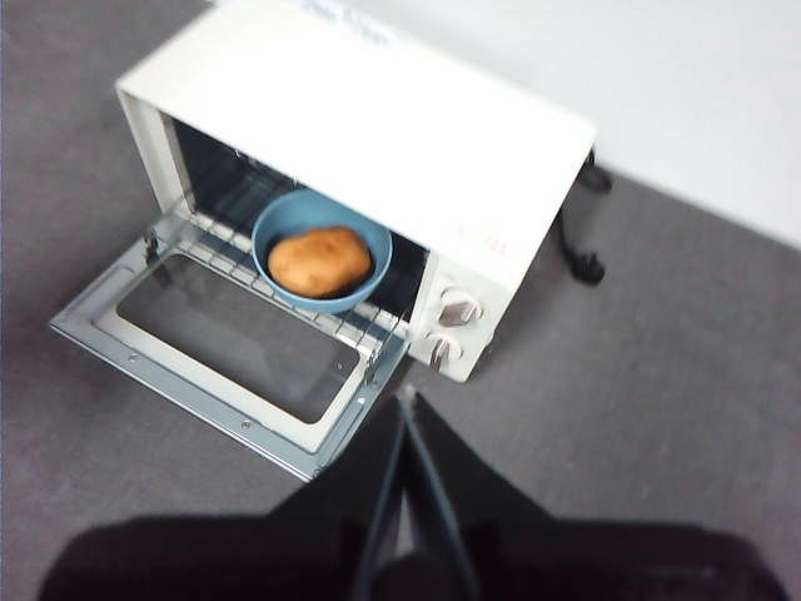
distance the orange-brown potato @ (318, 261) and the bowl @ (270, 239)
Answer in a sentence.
In the real scene, the orange-brown potato and the bowl are separated by 64 mm, point to point.
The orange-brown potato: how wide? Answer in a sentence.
The width of the orange-brown potato is 59 mm.
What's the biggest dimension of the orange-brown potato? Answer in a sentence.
The estimated length of the orange-brown potato is 85 mm.
